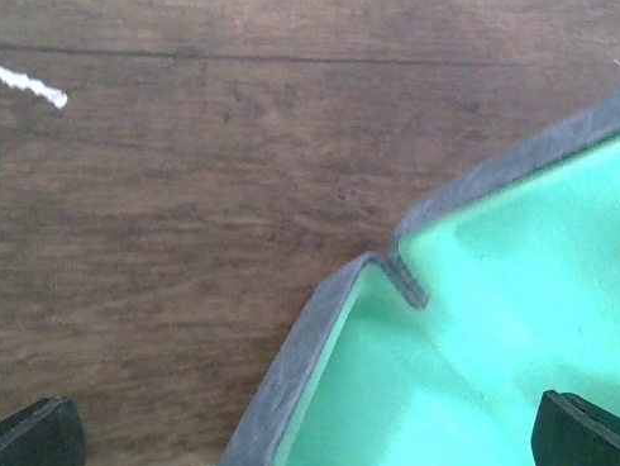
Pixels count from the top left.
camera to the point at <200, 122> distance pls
I'd estimate 11.9 centimetres.

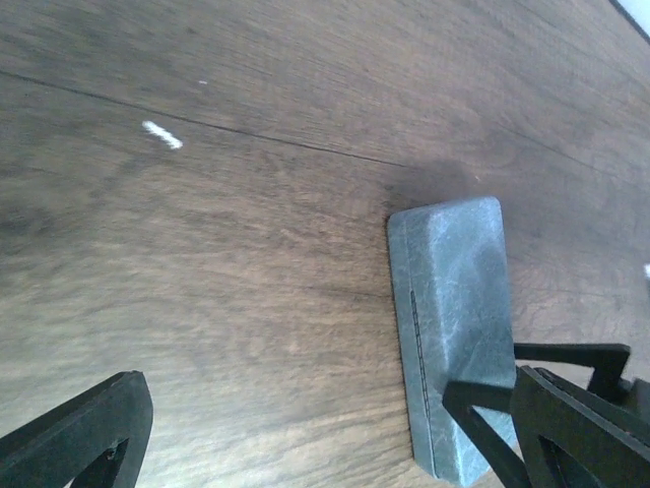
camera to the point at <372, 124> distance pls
I'd estimate 22.0 centimetres.

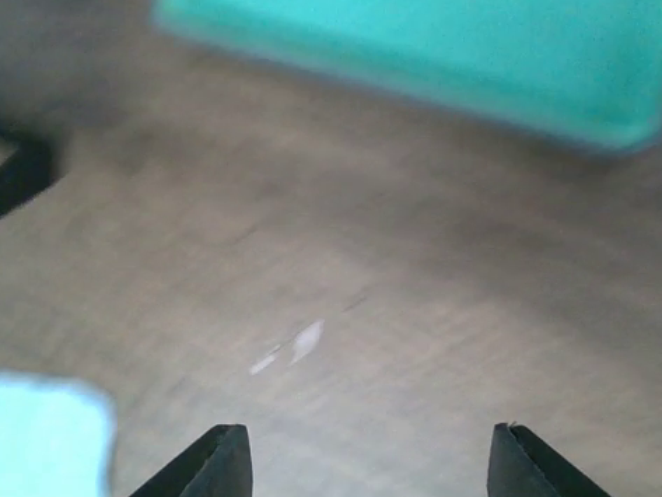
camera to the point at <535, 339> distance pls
I'd estimate 17.0 centimetres.

